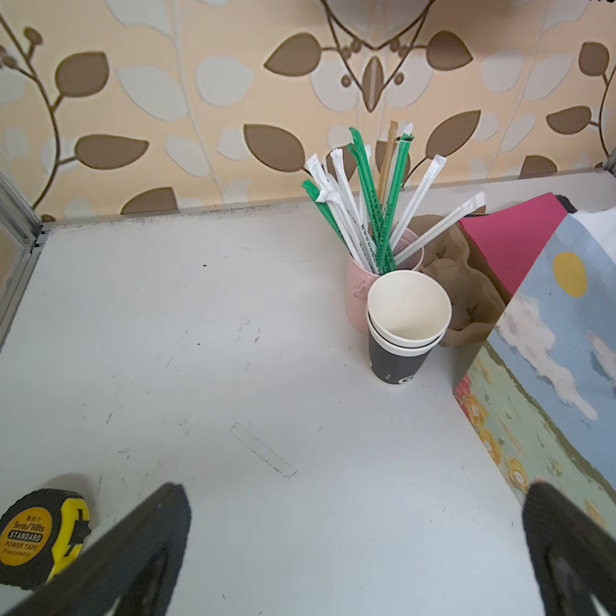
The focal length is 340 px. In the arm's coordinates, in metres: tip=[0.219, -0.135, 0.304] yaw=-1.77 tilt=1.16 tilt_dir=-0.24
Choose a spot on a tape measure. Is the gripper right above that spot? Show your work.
Tape measure: pixel (39, 533)
Going straight down, the gripper lands at: (327, 581)
Offset right in the picture: about -0.255 m
Offset up in the picture: about 0.031 m
Picture right, in the arm's axes = (cos(yaw), sin(yaw)) = (cos(-1.77), sin(-1.77)) = (-0.198, -0.980)
Picture up, in the arm's axes = (-sin(yaw), cos(yaw)) = (0.980, -0.198)
Move = offset right * picture right + offset up * picture up = -0.255 * (-0.198, -0.980) + 0.031 * (0.980, -0.198) = (0.081, 0.244) m
New position = tip + move = (0.219, -0.135) + (0.081, 0.244) = (0.300, 0.109) m
Distance to move = sqrt(0.081^2 + 0.244^2) = 0.257 m
Lined up (within 0.02 m)? 0.257 >= 0.02, so no
